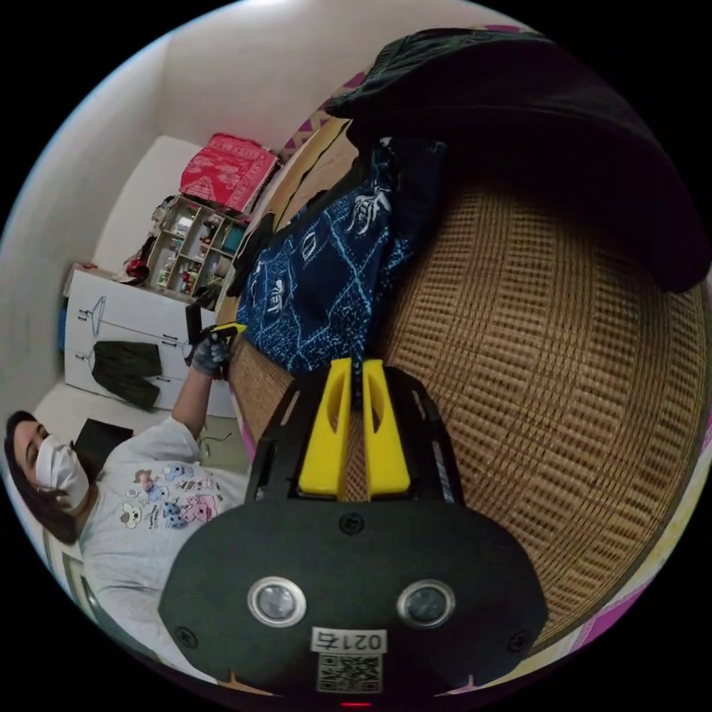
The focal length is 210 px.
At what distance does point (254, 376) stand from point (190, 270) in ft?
9.677

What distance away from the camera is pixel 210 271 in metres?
2.284

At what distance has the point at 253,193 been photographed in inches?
76.66

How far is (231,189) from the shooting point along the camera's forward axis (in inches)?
70.61

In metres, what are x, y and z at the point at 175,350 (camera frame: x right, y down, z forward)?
(-2.175, -0.128, 1.956)

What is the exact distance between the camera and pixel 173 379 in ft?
6.658

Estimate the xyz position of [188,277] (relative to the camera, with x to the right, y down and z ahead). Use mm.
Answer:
(-2258, -1113, 2149)

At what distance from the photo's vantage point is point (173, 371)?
200.8cm

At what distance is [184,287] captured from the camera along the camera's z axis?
215.2 cm

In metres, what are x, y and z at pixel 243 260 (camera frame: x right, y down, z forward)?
(-0.474, -0.417, 0.745)

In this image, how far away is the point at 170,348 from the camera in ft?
6.284

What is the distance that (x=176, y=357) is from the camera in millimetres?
1987

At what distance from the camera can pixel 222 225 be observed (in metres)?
2.146
